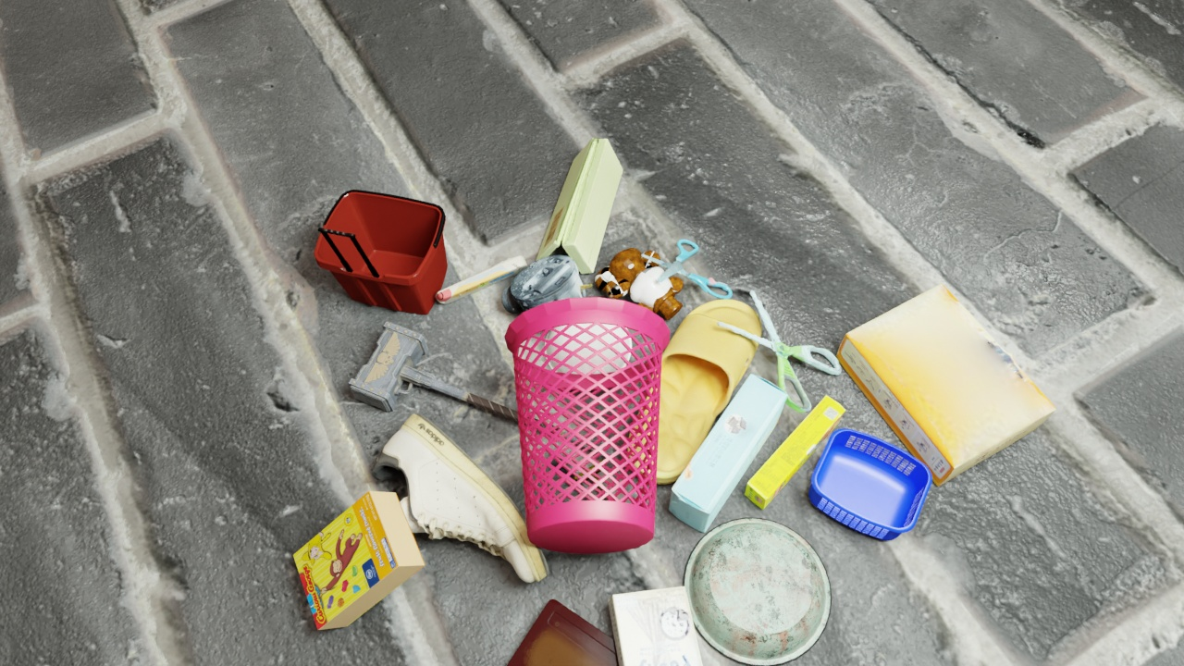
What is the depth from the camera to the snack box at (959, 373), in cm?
98.3
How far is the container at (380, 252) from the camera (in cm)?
104.1
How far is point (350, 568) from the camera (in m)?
0.88
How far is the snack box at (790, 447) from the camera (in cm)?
96.8
